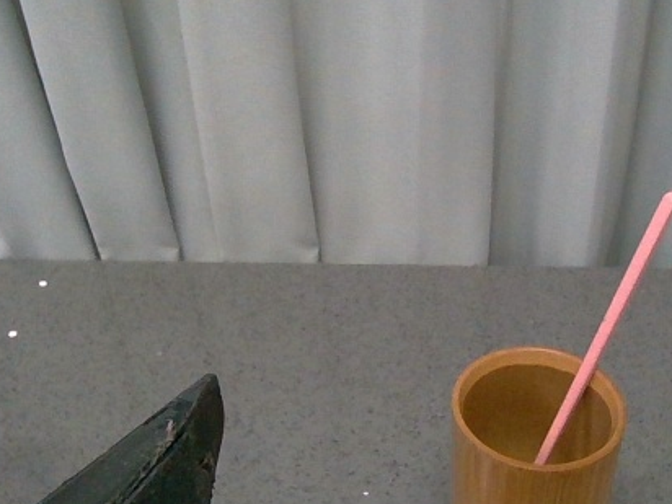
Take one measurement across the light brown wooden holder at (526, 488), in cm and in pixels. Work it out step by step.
True size: about 7.4 cm
Endpoints: (454, 488), (610, 488)
Apparent size = 610 - 454 = 156 px
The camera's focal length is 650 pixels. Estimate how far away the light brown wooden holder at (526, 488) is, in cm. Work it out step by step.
Depth = focal length * true size / apparent size = 650 * 7.4 / 156 = 30.8 cm
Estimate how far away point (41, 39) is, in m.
0.530
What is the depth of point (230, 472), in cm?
43.6
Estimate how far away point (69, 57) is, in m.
0.541
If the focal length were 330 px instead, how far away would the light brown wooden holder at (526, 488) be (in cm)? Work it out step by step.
Depth = focal length * true size / apparent size = 330 * 7.4 / 156 = 15.7 cm
